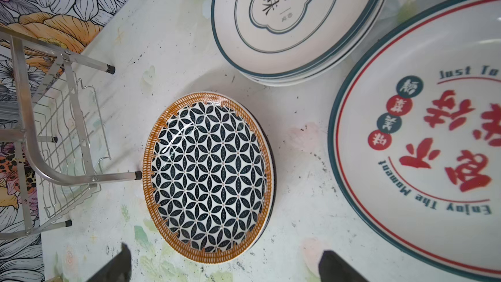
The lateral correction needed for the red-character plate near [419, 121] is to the right.
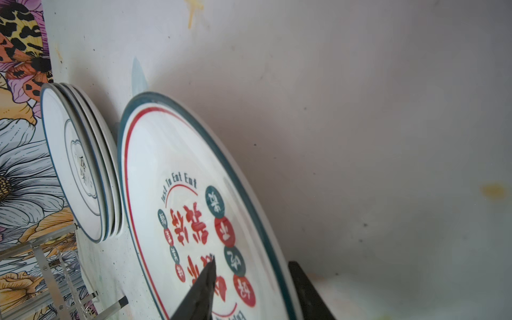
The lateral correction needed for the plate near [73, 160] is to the left.
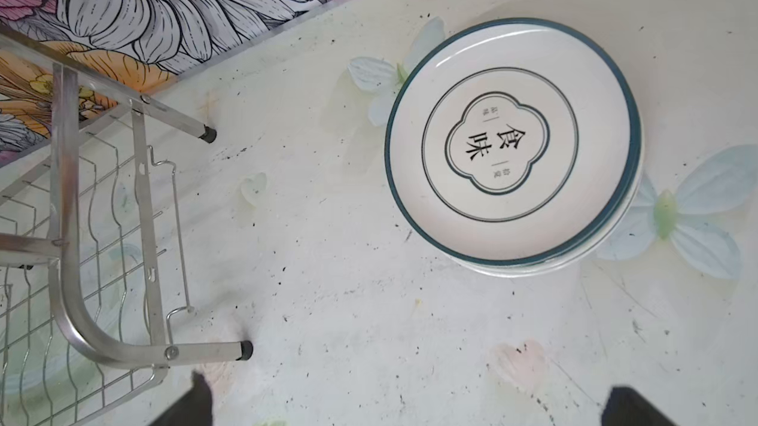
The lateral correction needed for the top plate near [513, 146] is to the right.
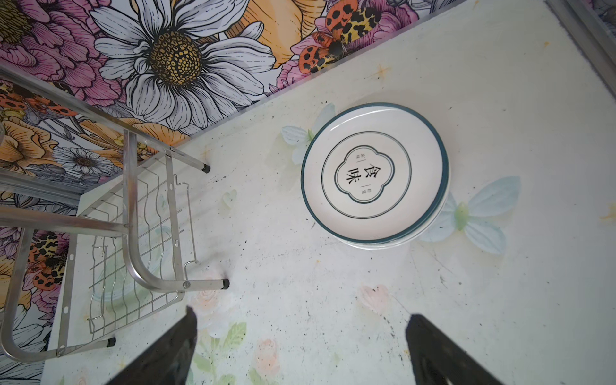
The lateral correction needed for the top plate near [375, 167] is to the right.
